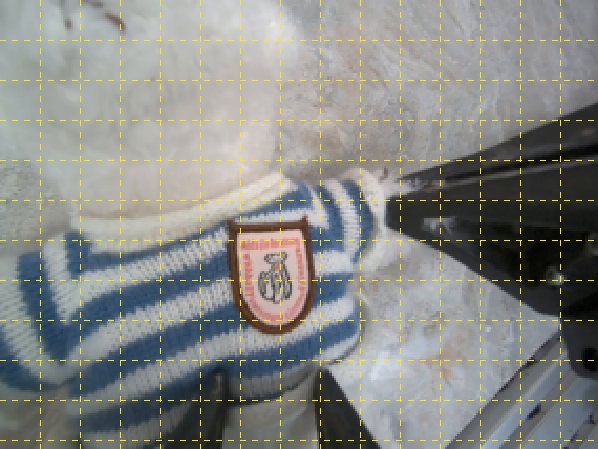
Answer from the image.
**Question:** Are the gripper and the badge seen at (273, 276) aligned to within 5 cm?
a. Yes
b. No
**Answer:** a

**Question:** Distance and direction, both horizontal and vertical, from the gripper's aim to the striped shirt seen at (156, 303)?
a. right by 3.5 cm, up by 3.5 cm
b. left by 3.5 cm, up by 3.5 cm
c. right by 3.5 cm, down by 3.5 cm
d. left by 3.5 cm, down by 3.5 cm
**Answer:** b

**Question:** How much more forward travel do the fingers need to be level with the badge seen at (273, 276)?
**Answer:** 1.0 cm

